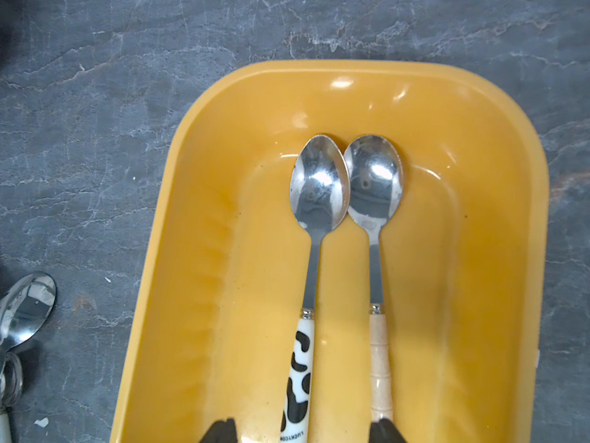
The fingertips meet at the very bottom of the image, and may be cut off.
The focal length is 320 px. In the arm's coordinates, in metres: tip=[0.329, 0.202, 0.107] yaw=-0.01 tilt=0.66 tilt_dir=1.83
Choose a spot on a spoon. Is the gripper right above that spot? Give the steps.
Spoon: pixel (318, 191)
Where the gripper would land: (335, 376)
Error right in the image ~ -0.007 m
Error up in the image ~ 0.099 m
Image right, in the arm's axes = (cos(yaw), sin(yaw)) = (cos(-0.01), sin(-0.01)) = (1.000, -0.010)
Image up, in the arm's axes = (-sin(yaw), cos(yaw)) = (0.010, 1.000)
Move = error right * image right + error up * image up = -0.007 * (1.000, -0.010) + 0.099 * (0.010, 1.000) = (-0.006, 0.099) m
Target = tip + move = (0.329, 0.202) + (-0.006, 0.099) = (0.323, 0.301) m
Length of the move = sqrt((-0.006)**2 + 0.099**2) = 0.099 m
Lined up (within 0.02 m)? 0.099 >= 0.02, so no
